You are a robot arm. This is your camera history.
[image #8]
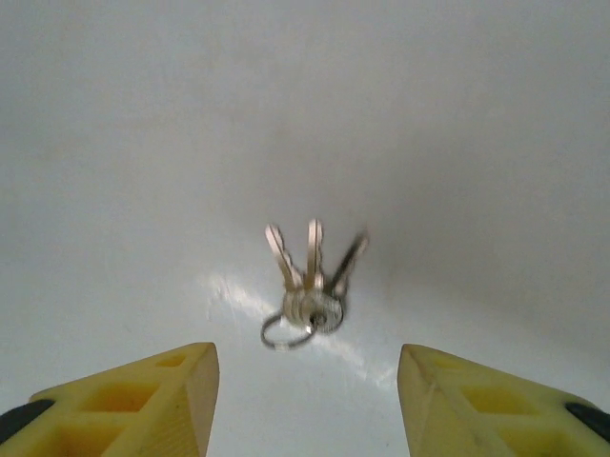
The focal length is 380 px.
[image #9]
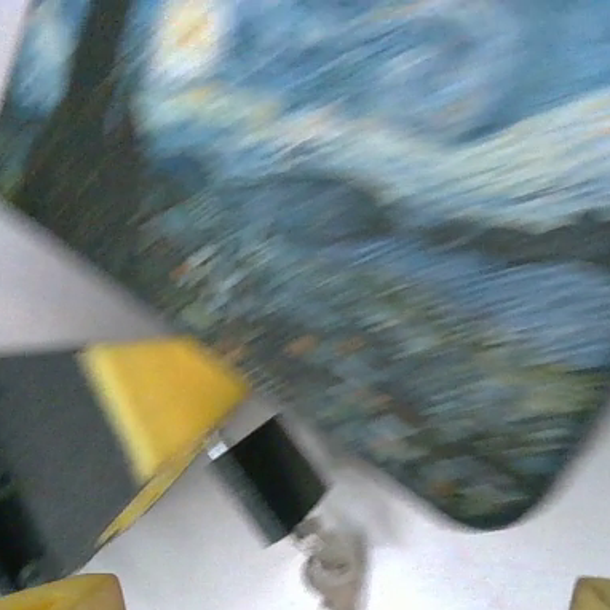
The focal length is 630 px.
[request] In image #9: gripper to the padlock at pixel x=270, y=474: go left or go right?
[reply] I'd say left.
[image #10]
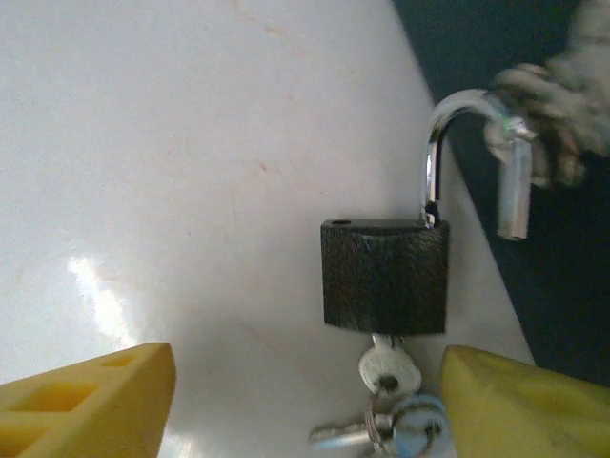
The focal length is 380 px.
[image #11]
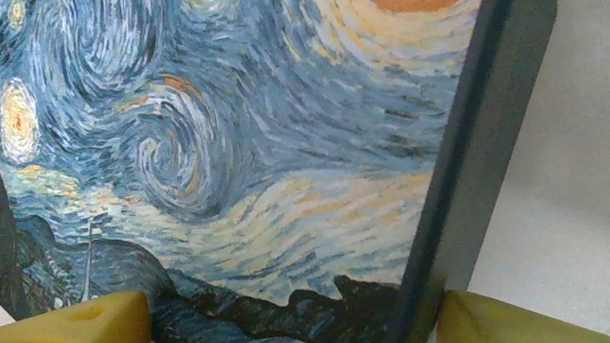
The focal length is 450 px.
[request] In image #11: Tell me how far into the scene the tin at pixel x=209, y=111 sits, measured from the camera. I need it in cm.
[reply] 8.2 cm from the camera.
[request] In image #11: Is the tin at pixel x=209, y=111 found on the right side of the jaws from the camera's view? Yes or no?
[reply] no
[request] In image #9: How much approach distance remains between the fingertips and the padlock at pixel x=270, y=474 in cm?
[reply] 7.0 cm or so.
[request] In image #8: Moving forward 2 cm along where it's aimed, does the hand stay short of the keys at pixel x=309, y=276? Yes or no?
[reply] yes
